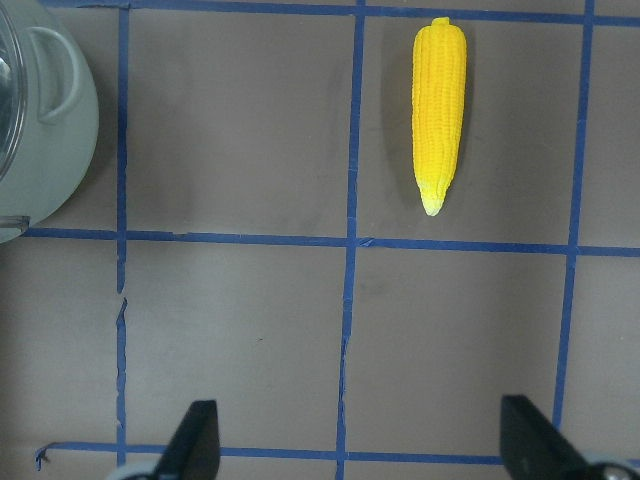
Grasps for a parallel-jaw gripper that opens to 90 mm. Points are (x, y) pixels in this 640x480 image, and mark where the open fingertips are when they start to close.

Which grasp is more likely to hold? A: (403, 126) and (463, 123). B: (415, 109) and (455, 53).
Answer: A

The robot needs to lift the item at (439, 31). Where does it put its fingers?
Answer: [[399, 124], [466, 126]]

